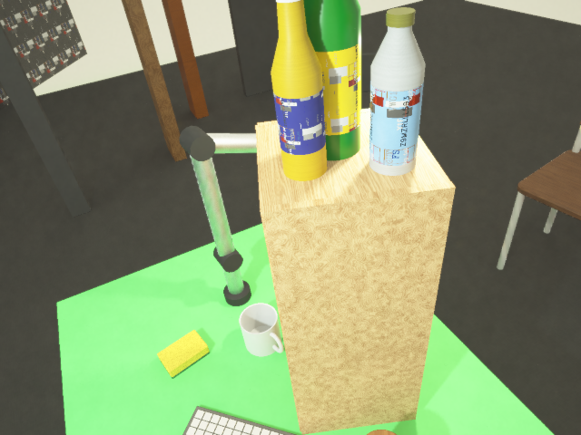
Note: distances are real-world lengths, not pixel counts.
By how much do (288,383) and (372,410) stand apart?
0.212m

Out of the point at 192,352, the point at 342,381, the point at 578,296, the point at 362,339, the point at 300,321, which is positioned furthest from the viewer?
the point at 578,296

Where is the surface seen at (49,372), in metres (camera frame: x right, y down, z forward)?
(-1.000, 0.646, 1.780)

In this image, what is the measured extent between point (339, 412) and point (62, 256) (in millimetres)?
2034

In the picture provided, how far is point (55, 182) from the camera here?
8.134 feet

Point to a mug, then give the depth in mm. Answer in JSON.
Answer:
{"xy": [260, 323], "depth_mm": 1101}

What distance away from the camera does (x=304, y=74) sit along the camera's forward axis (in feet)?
1.579

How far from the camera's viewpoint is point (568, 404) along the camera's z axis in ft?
4.835

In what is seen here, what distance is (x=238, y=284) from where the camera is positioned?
1141 mm

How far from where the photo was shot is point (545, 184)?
5.557ft

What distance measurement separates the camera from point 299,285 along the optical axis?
607 millimetres

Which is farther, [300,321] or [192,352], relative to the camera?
[192,352]

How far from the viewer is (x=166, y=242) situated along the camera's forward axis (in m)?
2.365

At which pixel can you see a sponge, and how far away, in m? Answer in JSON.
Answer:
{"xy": [183, 353], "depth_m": 1.032}

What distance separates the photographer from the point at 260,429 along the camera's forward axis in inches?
34.94

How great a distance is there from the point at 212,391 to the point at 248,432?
0.140 meters

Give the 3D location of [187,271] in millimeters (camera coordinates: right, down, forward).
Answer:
(-312, 163, 1298)

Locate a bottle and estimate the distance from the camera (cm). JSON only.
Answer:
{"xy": [396, 97], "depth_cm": 49.1}

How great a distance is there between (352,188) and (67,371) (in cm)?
91.8

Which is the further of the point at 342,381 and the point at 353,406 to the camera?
the point at 353,406
